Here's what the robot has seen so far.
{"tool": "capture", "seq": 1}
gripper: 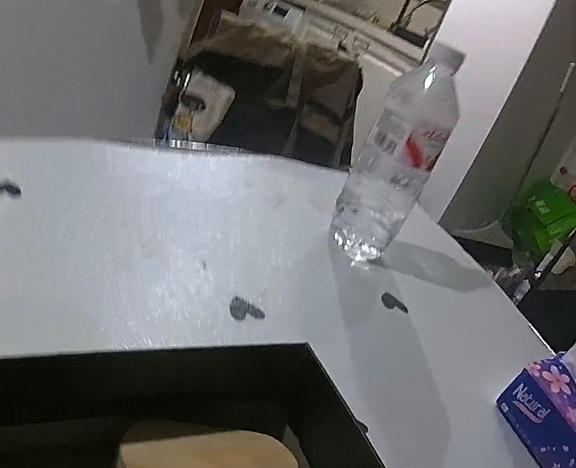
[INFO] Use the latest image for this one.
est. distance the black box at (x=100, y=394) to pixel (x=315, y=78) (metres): 1.10
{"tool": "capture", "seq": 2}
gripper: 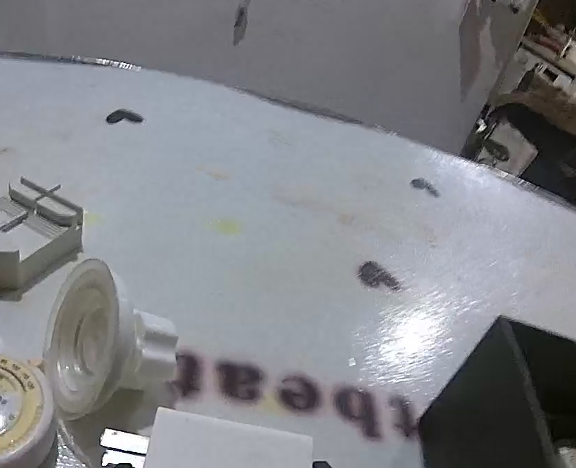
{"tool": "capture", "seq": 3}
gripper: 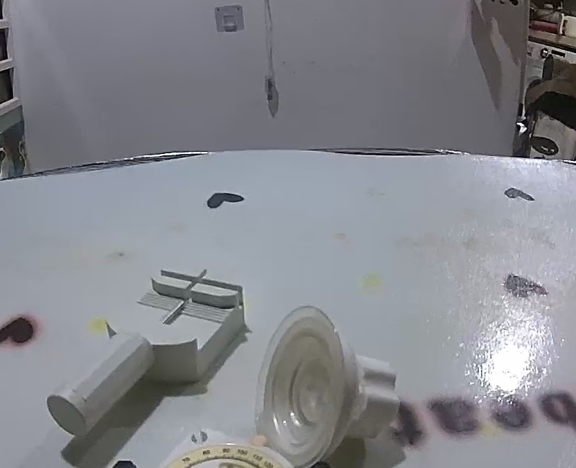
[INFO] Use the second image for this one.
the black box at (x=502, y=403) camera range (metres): 0.16
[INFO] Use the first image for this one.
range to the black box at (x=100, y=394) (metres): 0.20
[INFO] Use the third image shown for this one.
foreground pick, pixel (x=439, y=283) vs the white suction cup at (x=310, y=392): white suction cup at (x=310, y=392)
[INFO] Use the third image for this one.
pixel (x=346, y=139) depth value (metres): 1.13
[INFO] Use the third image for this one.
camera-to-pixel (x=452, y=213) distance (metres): 0.38
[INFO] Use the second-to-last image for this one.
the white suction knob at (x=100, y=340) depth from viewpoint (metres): 0.16
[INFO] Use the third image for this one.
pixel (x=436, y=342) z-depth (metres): 0.24
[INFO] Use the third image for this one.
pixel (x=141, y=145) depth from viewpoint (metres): 1.09
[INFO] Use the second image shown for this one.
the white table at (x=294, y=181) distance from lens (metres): 0.37
